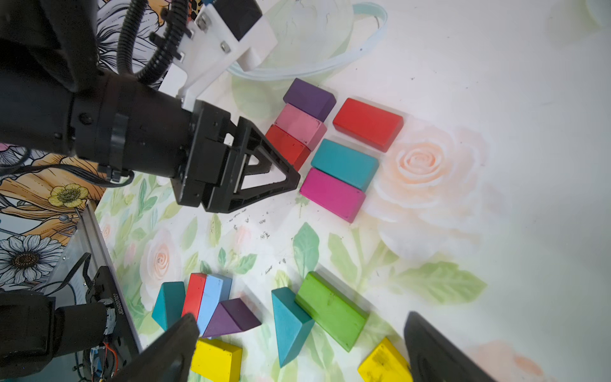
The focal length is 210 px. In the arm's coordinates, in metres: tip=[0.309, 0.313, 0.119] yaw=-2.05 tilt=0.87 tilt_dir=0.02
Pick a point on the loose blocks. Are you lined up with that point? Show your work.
Loose blocks: pixel (330, 311)
Going straight down, the gripper lands at: (361, 293)
Error right in the image ≈ -0.023 m
Error up in the image ≈ -0.012 m
Image right, in the arm's axes = (cos(yaw), sin(yaw)) = (cos(-2.05), sin(-2.05)) = (-0.461, -0.887)
Image up, in the arm's axes = (-sin(yaw), cos(yaw)) = (0.887, -0.461)
Move = error right × image right + error up × image up = -0.023 × (-0.461, -0.887) + (-0.012) × (0.887, -0.461) = (0.000, 0.026) m
New position = tip + move = (0.309, 0.313) + (0.000, 0.026) = (0.309, 0.339) m
Length of the move = √(0.000² + 0.026²) = 0.026 m
Lined up (within 0.02 m)? 0.026 ≥ 0.02, so no
